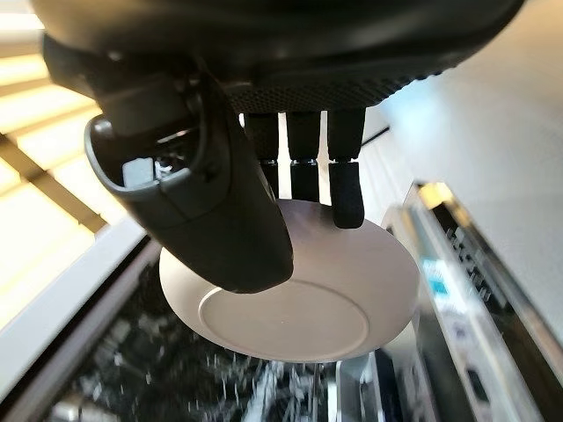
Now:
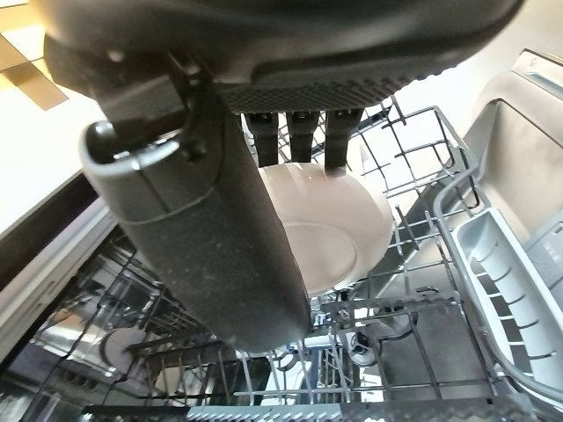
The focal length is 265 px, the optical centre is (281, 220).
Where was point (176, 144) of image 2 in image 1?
moved
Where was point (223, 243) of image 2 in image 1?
moved
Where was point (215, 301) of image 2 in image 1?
on the gripper
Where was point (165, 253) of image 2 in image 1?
on the gripper
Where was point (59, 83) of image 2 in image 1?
on the gripper
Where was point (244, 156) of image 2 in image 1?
on the gripper
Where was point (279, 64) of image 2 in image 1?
on the gripper
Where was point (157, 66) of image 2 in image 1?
on the gripper
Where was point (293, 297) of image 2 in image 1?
on the gripper
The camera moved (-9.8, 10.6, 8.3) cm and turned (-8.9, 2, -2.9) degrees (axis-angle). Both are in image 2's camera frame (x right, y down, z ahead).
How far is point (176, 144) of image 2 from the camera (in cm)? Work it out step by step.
Same point in image 1: it moved, so can't triangulate
Depth by eye ≈ 5.1 cm
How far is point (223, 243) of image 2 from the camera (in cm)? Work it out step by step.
Same point in image 1: it moved, so can't triangulate
Depth by eye ≈ 6.6 cm
